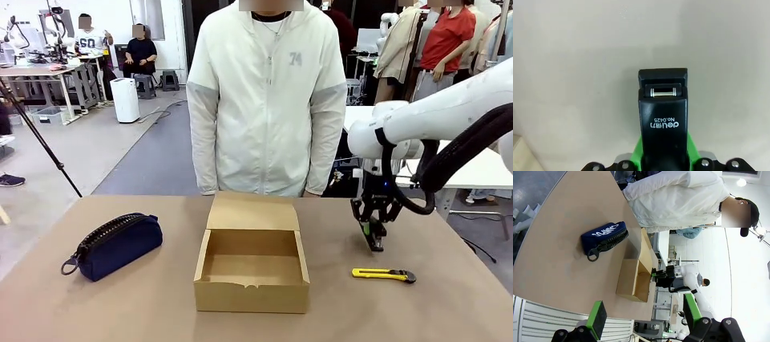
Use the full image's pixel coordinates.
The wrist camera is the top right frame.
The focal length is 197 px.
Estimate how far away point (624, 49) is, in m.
0.158
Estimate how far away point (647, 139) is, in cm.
11.3
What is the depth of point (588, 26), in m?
0.147
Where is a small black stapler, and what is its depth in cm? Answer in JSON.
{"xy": [663, 115], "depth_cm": 11.0}
